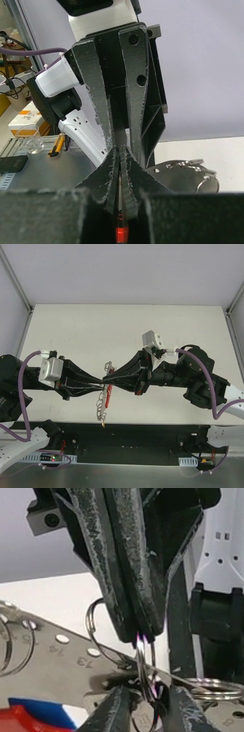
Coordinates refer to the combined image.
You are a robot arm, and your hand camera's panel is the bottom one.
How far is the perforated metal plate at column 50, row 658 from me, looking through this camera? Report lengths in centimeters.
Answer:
Estimated at 16.7 cm.
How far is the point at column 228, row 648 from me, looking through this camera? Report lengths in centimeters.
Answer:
Estimated at 63.5 cm.
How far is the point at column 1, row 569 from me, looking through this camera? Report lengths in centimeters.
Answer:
Estimated at 95.7 cm.
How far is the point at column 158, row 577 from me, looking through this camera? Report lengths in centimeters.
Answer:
Estimated at 13.9 cm.
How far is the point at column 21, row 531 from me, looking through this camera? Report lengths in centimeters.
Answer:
Estimated at 89.8 cm.
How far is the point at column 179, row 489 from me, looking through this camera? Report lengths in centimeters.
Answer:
Estimated at 17.5 cm.
